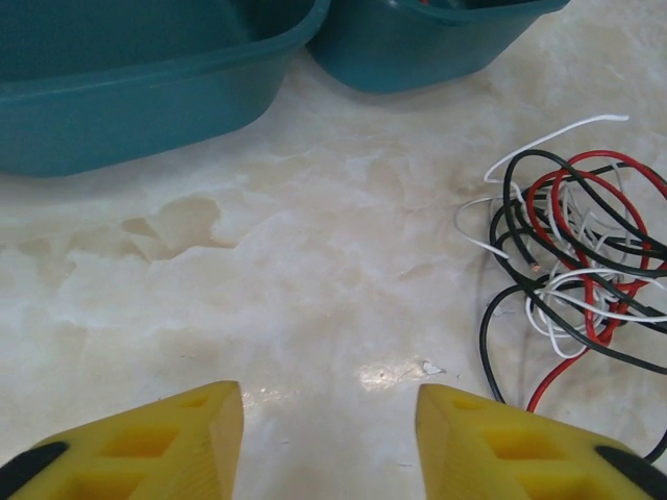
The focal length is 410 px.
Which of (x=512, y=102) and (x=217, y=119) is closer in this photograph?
(x=217, y=119)

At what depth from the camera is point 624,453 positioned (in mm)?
62

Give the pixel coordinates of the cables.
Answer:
(584, 266)

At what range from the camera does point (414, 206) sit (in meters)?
0.217

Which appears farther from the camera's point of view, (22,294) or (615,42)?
(615,42)

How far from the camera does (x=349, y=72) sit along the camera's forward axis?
0.689ft

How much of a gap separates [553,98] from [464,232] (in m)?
0.151

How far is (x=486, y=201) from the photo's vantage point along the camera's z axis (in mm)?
235

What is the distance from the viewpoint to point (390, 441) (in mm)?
170

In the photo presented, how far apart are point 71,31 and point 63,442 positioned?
7.71 inches

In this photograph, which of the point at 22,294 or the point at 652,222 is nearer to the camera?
the point at 22,294

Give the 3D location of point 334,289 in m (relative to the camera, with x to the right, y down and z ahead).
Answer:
(0.003, 0.016, 0.187)

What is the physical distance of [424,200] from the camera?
0.725ft

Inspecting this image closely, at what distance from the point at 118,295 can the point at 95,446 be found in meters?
0.105

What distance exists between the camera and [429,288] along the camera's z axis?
20.2cm

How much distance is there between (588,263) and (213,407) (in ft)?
0.589

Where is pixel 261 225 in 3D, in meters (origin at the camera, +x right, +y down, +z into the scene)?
(-0.030, -0.013, 0.186)

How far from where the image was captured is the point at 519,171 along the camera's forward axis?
0.252 m
